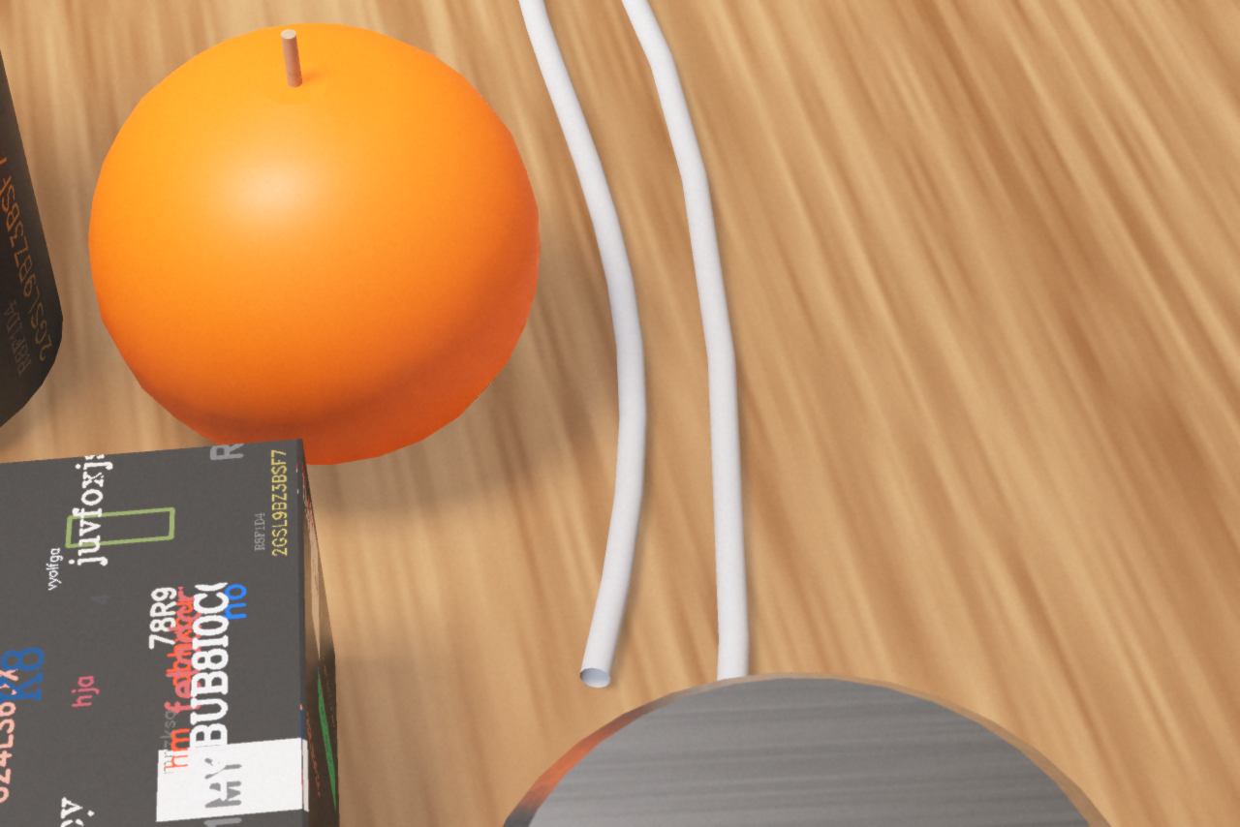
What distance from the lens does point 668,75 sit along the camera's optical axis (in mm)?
537

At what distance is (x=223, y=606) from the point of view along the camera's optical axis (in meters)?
0.374

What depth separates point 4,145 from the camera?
44.3 cm

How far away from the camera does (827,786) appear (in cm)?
28.3

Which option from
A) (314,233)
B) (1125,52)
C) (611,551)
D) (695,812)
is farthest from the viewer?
(1125,52)

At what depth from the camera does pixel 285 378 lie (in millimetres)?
425

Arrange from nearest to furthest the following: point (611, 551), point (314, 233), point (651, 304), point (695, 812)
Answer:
point (695, 812), point (314, 233), point (611, 551), point (651, 304)

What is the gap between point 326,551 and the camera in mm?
454

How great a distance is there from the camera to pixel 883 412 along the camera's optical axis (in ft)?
1.560

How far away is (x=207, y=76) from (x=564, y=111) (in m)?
0.112

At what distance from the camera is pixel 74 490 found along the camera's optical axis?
39.0cm

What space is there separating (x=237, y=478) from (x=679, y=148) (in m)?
0.161

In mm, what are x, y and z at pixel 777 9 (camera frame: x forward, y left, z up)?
(561, -34, 88)

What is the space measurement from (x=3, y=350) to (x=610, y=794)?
0.214 metres

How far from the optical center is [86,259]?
1.667 feet

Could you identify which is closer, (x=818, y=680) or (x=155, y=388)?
(x=818, y=680)

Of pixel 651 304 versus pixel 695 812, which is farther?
pixel 651 304

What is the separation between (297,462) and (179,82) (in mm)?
82

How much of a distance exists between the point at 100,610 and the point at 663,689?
102 mm

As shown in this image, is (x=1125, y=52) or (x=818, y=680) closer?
(x=818, y=680)

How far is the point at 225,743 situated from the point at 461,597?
9.4cm

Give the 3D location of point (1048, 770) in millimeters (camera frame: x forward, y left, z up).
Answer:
(286, -48, -40)

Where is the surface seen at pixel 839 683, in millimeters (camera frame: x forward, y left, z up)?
(293, -25, -31)
